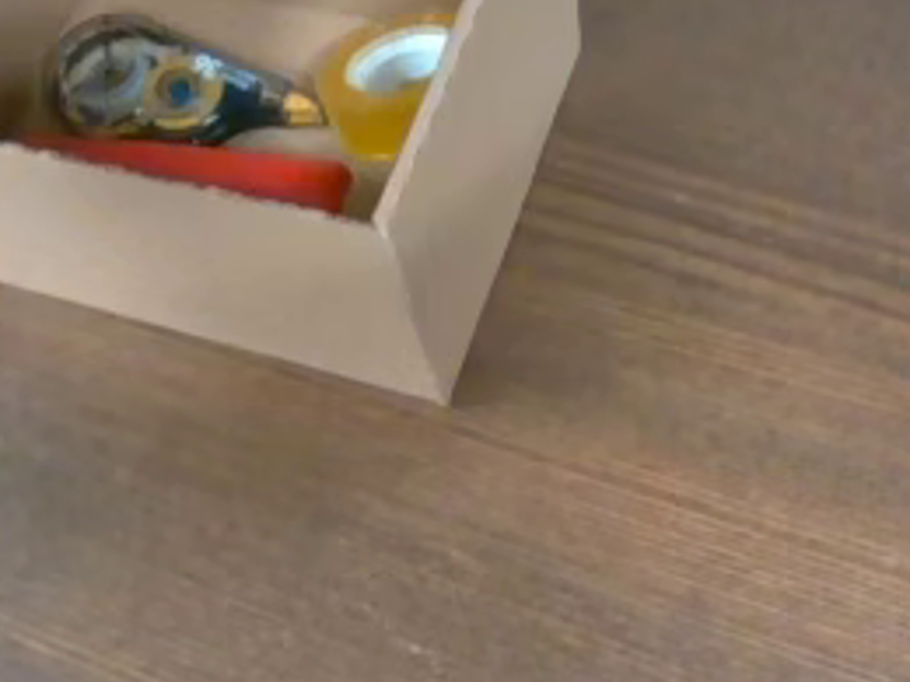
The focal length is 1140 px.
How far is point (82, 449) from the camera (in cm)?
35.1
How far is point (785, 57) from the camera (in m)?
0.37
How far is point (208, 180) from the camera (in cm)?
33.4
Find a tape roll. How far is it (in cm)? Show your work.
Position in the image: (376, 68)
Edge pixels: (344, 145), (398, 23)
Apparent size = √((398 - 344)² + (145 - 23)²) = 133 px
Physical size ≈ 4.4 cm
Distance from the camera = focal length · physical size / apparent size = 1140 · 4.4 / 133 = 37.7 cm
